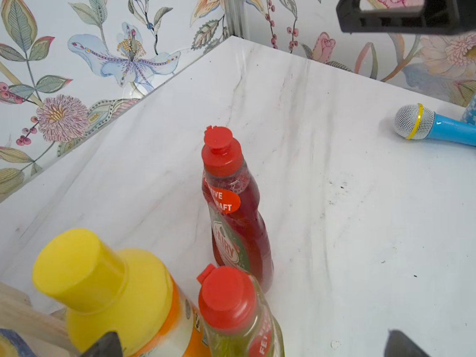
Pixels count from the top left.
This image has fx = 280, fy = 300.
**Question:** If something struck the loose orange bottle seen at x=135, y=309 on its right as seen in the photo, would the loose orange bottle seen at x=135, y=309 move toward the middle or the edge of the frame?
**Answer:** The edge.

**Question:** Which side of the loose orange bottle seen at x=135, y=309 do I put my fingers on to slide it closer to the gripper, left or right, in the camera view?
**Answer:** Left.

